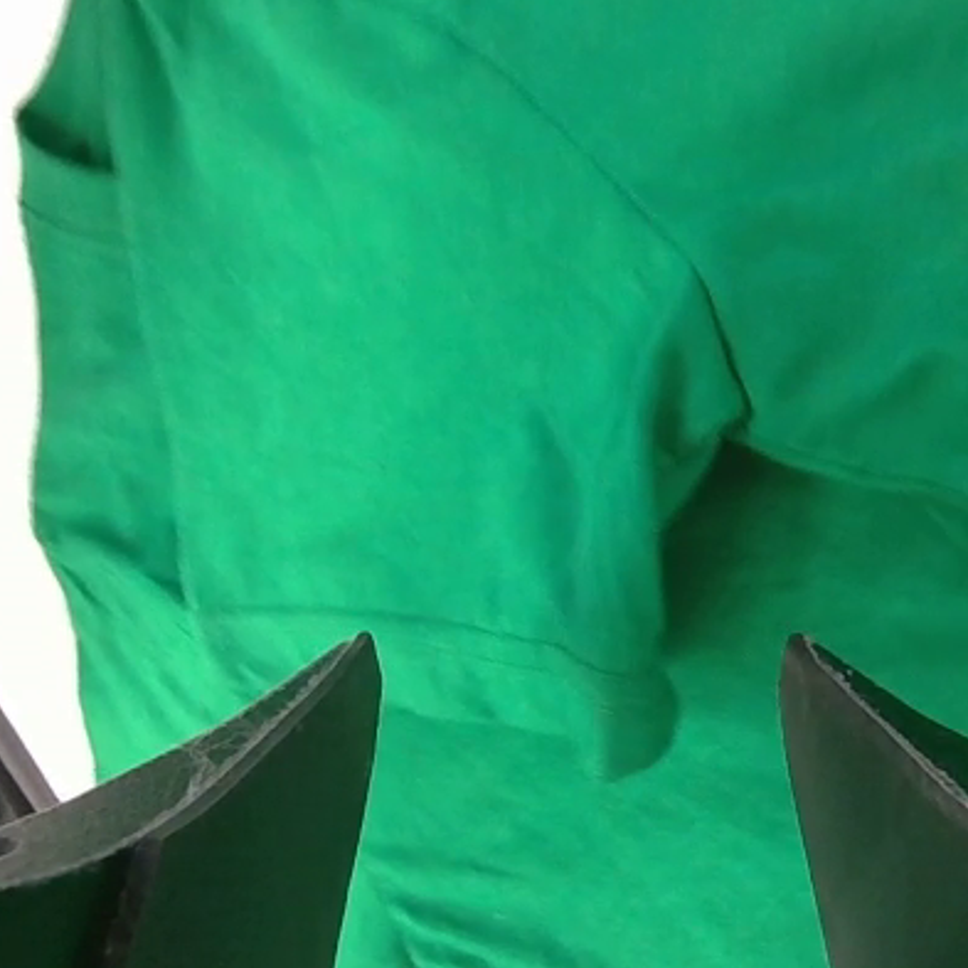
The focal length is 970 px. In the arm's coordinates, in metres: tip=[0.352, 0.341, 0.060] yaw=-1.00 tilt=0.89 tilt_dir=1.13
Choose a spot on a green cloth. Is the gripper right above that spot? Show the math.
Green cloth: pixel (432, 247)
Where the gripper would land: (648, 636)
Offset right in the image ≈ -0.061 m
Offset up in the image ≈ 0.073 m
Image right, in the arm's axes = (cos(yaw), sin(yaw)) = (cos(-1.00), sin(-1.00)) = (0.540, -0.841)
Image up, in the arm's axes = (-sin(yaw), cos(yaw)) = (0.841, 0.540)
Move = offset right * image right + offset up * image up = -0.061 * (0.540, -0.841) + 0.073 * (0.841, 0.540) = (0.028, 0.091) m
Goal = tip + move = (0.352, 0.341) + (0.028, 0.091) = (0.380, 0.432) m
Distance to move = sqrt(0.028^2 + 0.091^2) = 0.095 m
Lined up (within 0.02 m)? 0.095 >= 0.02, so no
